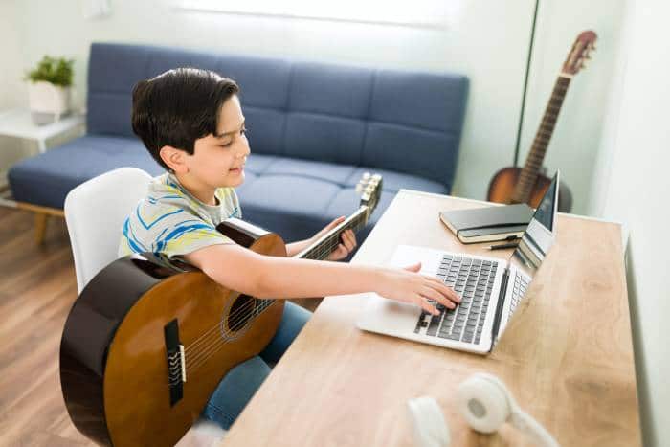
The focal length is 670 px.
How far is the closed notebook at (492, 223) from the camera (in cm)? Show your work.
Opposite edges: (441, 222), (535, 209)
Real size: about 22.4 cm
Apparent size = sqrt((535 - 441)^2 + (222 - 209)^2) = 95 px
Depth = focal length * real size / apparent size = 670 * 22.4 / 95 = 158.0 cm
